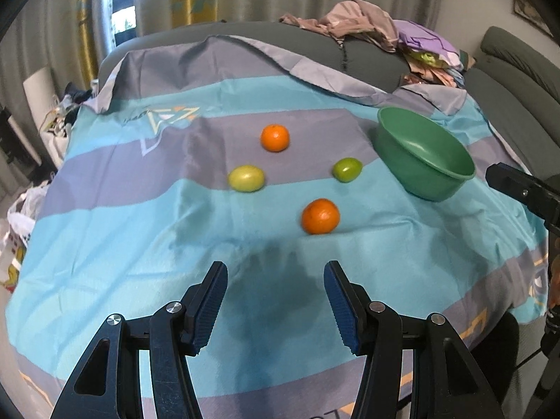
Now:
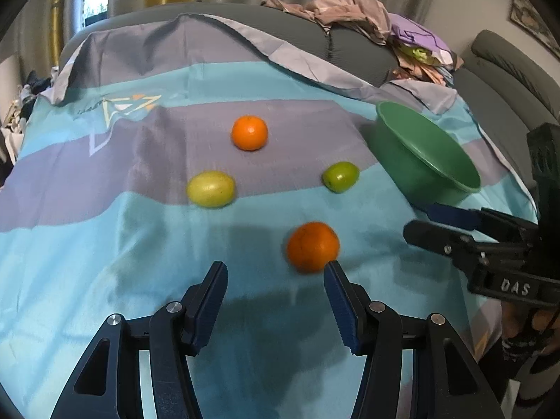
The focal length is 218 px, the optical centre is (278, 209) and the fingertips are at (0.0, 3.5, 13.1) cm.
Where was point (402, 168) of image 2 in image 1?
[400, 163]
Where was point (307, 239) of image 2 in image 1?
[315, 210]
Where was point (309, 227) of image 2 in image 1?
[317, 202]
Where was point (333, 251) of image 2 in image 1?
[334, 219]
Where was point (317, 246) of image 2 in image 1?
[322, 215]
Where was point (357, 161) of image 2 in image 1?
[361, 157]
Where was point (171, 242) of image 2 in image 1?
[216, 215]
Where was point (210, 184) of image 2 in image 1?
[245, 174]
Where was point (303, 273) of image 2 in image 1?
[312, 235]
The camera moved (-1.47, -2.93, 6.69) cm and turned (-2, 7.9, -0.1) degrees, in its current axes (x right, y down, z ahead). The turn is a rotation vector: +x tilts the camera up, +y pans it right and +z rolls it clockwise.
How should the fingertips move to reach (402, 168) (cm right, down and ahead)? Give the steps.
Same point in image 1: (400, 163)
Lens distortion: large, but it mostly cancels out here
Without the rotation = (400, 163) rotated by (2, -7.9, 0.1) degrees = (364, 158)
Shift in x = 364 - 402 = -38 px
Pixels from centre = 364 - 278 = 86 px
Depth = (focal length * move right - pixels from centre * move ahead) / shift = (218 * (-1.47) - 86 * 6.69) / (-38) = (-320.46 - 575.34) / (-38) = -895.8 / (-38) = 23.6 cm
Right of the camera ≈ 15.4 cm
Down from the camera ≈ -5.1 cm
From the fingertips = (right, down, depth) - fingertips = (15.4, -5.1, 23.6) - (0.0, 3.5, 13.1) = (15.4, -8.6, 10.5) cm
Between the fingers? no
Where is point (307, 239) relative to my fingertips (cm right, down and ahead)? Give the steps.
Same point in image 1: (315, 210)
Lens distortion: small
Without the rotation = (315, 210) rotated by (2, -7.9, 0.1) degrees = (285, 202)
Shift in y = 202 - 239 = -37 px
Pixels from centre = 202 - 209 = -7 px
Depth = (focal length * move down - pixels from centre * move ahead) / shift = (218 * (-2.93) - (-7) * 6.69) / (-37) = (-638.74 - (-46.83)) / (-37) = -591.91 / (-37) = 16.0 cm
Right of the camera = (x - centre x) * depth / focal length = (307 - 278) * 16.0 / 218 = 2.1 cm
Down from the camera = (y - centre y) * depth / focal length = (239 - 209) * 16.0 / 218 = 2.2 cm
From the fingertips = (right, down, depth) - fingertips = (2.1, 2.2, 16.0) - (0.0, 3.5, 13.1) = (2.1, -1.3, 2.9) cm
Between the fingers? no
